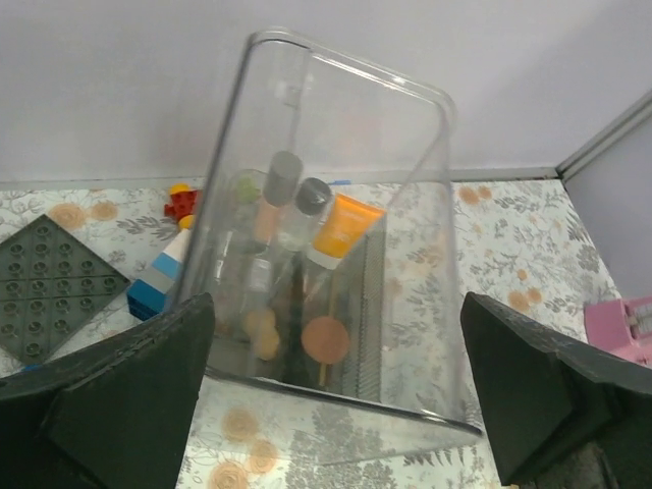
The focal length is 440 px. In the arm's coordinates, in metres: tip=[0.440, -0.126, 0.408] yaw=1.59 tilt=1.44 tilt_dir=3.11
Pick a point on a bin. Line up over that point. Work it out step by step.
Bin: at (390, 306)
Going straight down, the gripper lands at: (226, 441)
Error right in the image ≈ 0.125 m
Error up in the image ≈ 0.112 m
Image right, in the arm's axes = (cos(yaw), sin(yaw)) = (cos(1.59), sin(1.59)) = (-0.019, 1.000)
Image up, in the arm's axes = (-sin(yaw), cos(yaw)) = (-1.000, -0.019)
Move = error right × image right + error up × image up = 0.125 × (-0.019, 1.000) + 0.112 × (-1.000, -0.019) = (-0.114, 0.123) m
New position = tip + move = (0.440, -0.126) + (-0.114, 0.123) = (0.326, -0.003) m
Length of the move = √((-0.114)² + 0.123²) = 0.168 m
Lined up to begin with (within 0.02 m)? 0.168 ≥ 0.02, so no
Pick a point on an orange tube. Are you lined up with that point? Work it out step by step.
Orange tube: at (343, 226)
Going straight down, the gripper lands at: (226, 441)
Error right in the image ≈ 0.068 m
Error up in the image ≈ 0.171 m
Image right, in the arm's axes = (cos(yaw), sin(yaw)) = (cos(1.59), sin(1.59)) = (-0.019, 1.000)
Image up, in the arm's axes = (-sin(yaw), cos(yaw)) = (-1.000, -0.019)
Move = error right × image right + error up × image up = 0.068 × (-0.019, 1.000) + 0.171 × (-1.000, -0.019) = (-0.172, 0.065) m
New position = tip + move = (0.440, -0.126) + (-0.172, 0.065) = (0.268, -0.061) m
Length of the move = √((-0.172)² + 0.065²) = 0.184 m
Lined up (within 0.02 m)? 0.184 ≥ 0.02, so no
